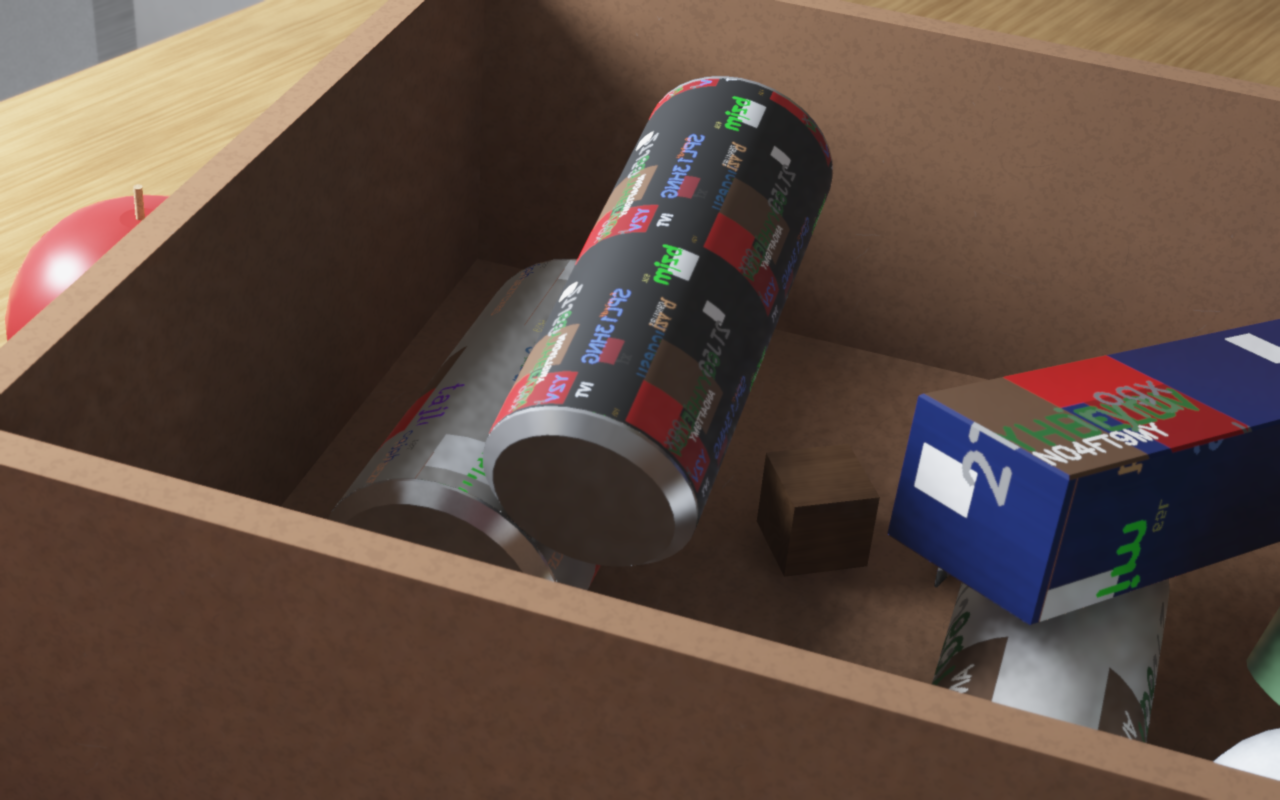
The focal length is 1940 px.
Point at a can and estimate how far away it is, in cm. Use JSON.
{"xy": [662, 326], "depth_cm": 45.4}
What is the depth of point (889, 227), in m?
0.625
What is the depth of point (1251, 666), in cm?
44.4
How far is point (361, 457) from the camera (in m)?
0.585
